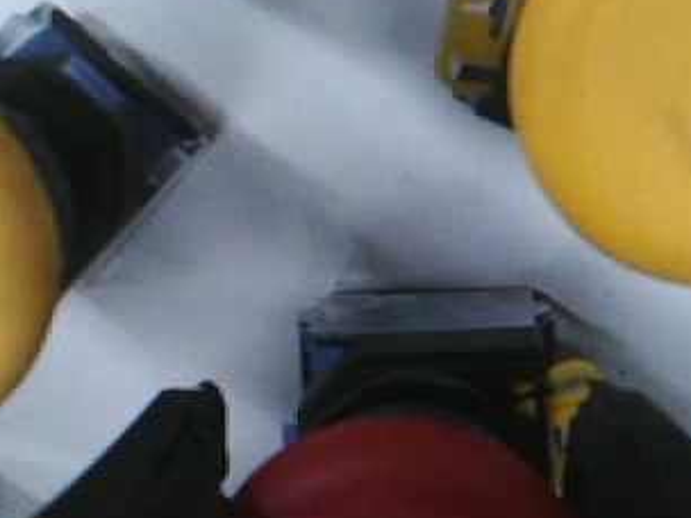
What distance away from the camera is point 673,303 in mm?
174

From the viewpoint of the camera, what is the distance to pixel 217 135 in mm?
173

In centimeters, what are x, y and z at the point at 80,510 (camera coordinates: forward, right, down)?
(9.5, -2.2, 2.1)

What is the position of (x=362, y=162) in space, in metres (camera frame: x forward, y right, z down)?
(0.172, 0.003, -0.015)

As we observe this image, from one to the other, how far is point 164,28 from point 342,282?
48 millimetres

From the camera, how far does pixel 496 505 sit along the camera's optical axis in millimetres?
104

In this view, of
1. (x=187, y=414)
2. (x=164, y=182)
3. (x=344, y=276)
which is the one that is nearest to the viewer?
(x=187, y=414)

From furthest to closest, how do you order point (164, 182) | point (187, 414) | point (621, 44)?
point (164, 182) → point (187, 414) → point (621, 44)

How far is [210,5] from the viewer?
169 mm

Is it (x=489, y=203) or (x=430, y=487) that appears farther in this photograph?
(x=489, y=203)

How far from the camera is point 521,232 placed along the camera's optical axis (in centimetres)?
17.3

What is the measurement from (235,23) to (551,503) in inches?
3.65

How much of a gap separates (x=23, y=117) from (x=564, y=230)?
0.277ft

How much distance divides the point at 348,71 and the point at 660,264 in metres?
0.08

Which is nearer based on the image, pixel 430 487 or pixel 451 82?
pixel 430 487

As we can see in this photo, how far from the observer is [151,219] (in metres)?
0.18

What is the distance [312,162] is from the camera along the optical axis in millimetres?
173

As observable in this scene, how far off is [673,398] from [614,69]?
0.10 m

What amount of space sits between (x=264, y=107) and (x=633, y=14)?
0.285 feet

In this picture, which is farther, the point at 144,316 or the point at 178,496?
the point at 144,316

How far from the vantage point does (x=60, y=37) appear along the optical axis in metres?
0.15

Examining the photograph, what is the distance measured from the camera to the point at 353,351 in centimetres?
13.6

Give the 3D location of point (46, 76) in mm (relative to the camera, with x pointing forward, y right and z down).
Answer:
(138, -37, -23)
